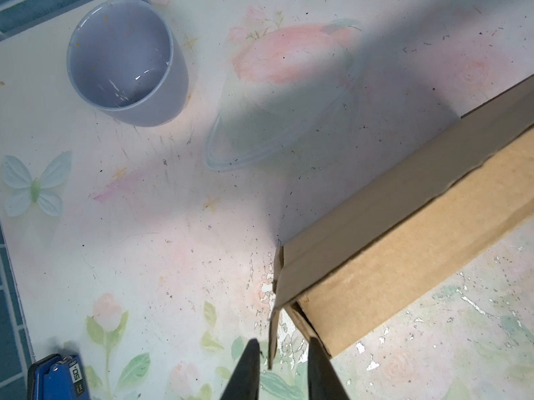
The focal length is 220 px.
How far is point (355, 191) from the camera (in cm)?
29.4
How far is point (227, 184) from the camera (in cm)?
30.0
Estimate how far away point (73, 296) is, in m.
0.299
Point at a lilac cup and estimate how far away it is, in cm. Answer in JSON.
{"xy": [125, 65], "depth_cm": 30.1}
